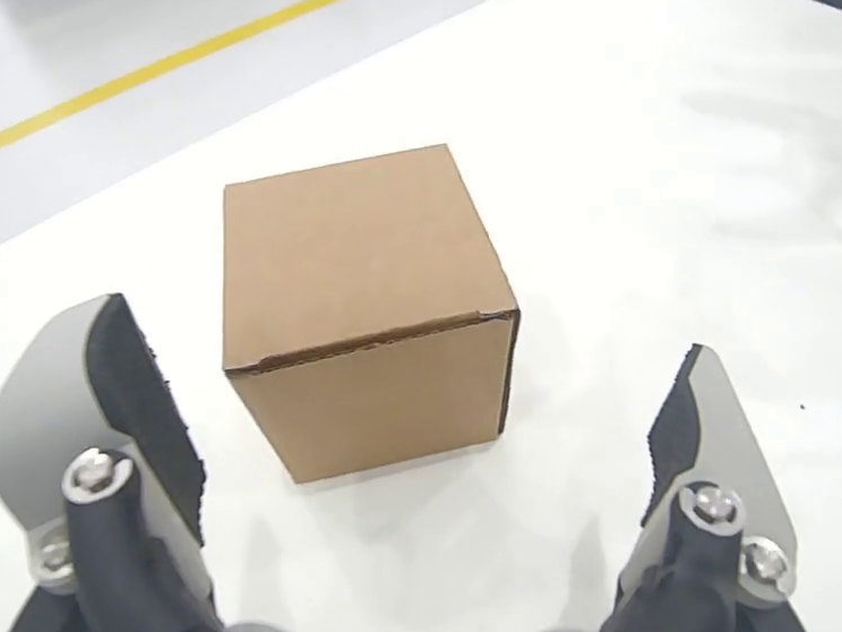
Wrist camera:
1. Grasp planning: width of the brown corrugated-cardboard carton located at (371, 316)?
8.0 centimetres
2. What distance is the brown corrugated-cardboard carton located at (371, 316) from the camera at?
14.7 centimetres
